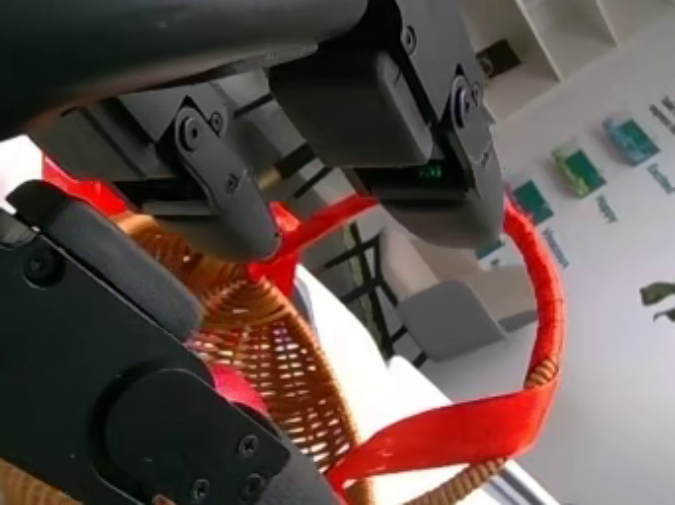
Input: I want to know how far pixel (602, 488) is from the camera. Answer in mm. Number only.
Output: 2813
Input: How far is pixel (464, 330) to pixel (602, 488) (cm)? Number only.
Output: 77
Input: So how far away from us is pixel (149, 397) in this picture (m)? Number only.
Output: 0.10
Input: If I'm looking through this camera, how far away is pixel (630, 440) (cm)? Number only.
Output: 285
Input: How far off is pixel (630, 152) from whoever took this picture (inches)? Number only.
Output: 142
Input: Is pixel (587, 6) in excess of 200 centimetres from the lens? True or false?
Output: true
